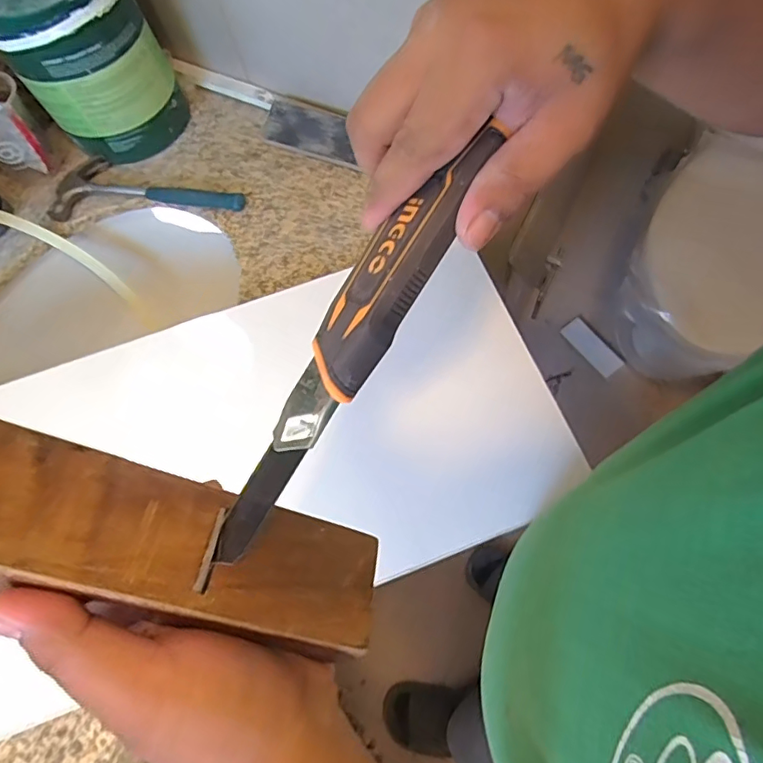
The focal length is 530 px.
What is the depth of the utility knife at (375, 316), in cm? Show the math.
Edge pixels: (487, 122), (218, 565)
True span across the line of sight ≈ 21.3 cm
Span in the image = sqrt((487 - 218)^2 + (565 - 122)^2) = 518 px
Distance from the camera = focal length * true span / span in the image = 530 * 21.3 / 518 = 21.8 cm
